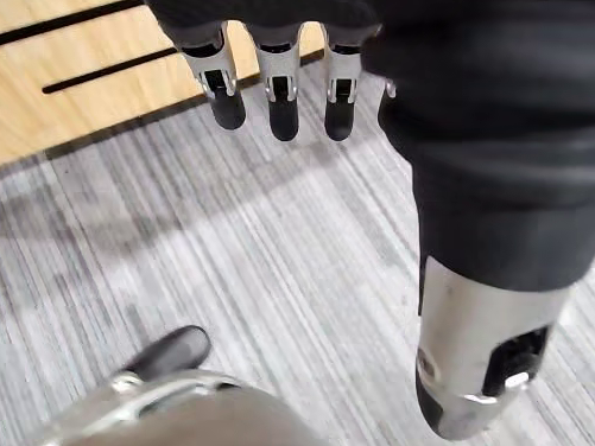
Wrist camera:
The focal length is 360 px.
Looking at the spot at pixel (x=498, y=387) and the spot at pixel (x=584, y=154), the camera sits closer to the spot at pixel (x=584, y=154).
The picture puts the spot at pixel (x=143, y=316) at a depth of 23.0 inches.
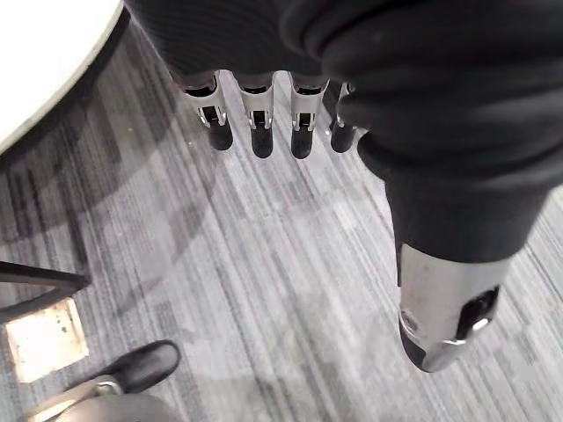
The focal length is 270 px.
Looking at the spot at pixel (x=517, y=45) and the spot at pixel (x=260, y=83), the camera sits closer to the spot at pixel (x=517, y=45).
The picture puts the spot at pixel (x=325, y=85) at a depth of 4.8 inches.
